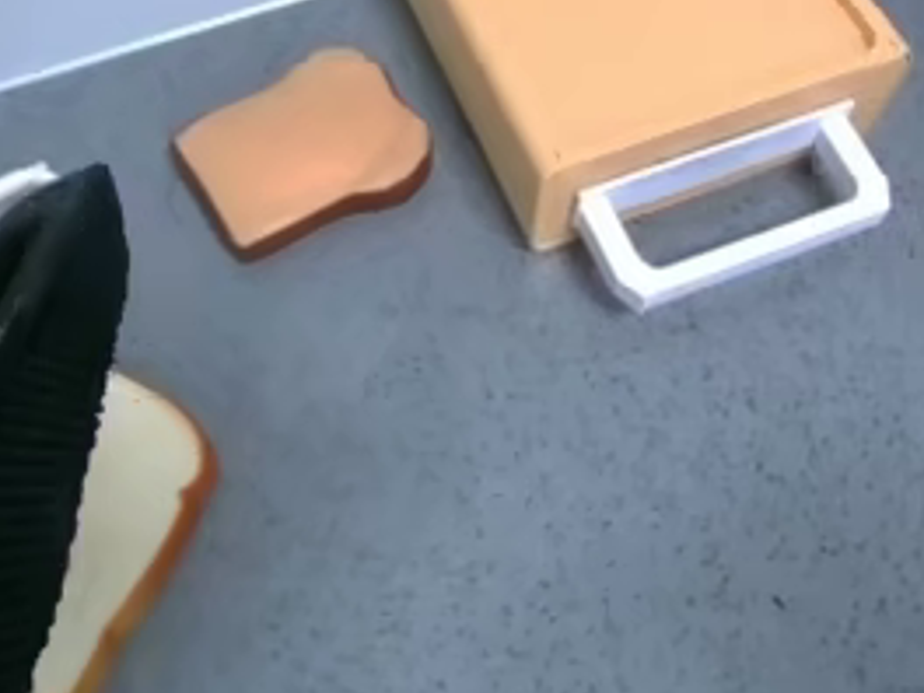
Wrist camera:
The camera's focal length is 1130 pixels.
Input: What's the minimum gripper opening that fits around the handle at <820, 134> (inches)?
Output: 2.5
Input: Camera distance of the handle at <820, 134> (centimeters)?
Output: 55.9
